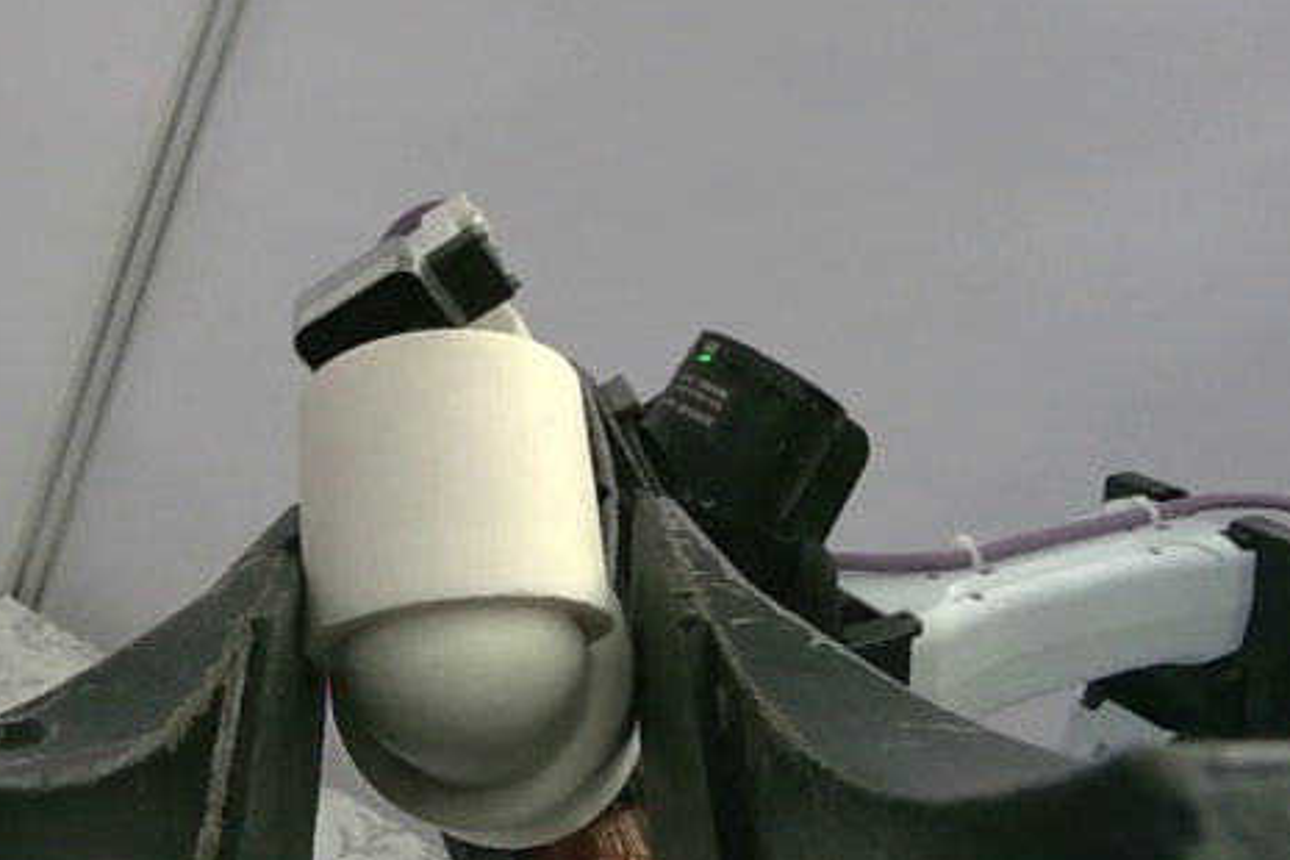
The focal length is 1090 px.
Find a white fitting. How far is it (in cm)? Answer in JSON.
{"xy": [467, 622], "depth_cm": 11.1}
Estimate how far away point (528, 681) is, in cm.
11.0
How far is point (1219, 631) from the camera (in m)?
0.456
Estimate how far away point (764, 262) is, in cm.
81.4
